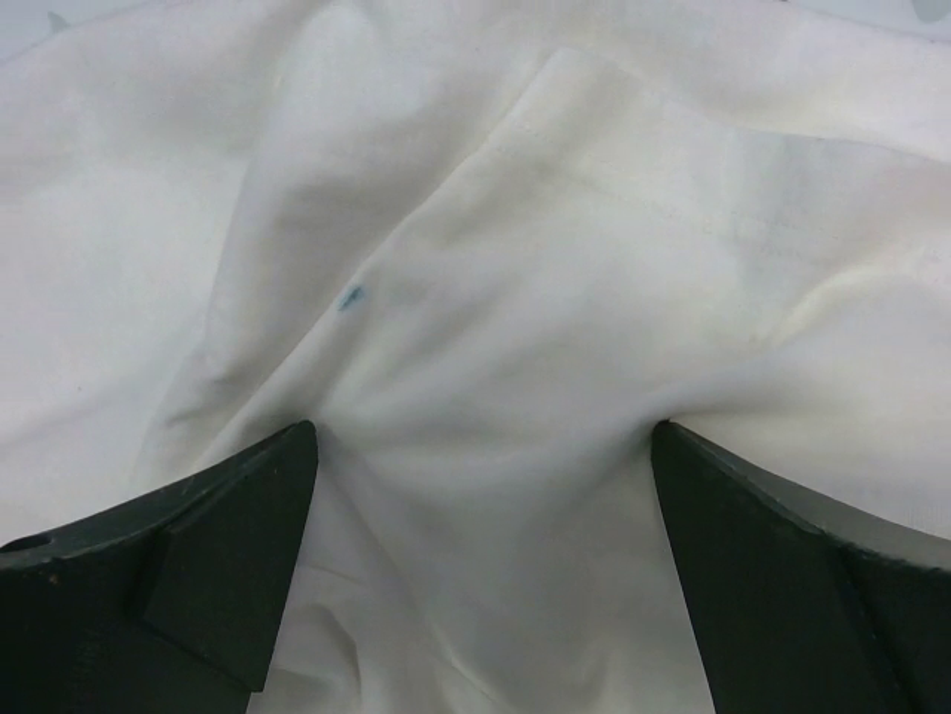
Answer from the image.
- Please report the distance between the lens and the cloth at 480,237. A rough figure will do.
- 6 inches
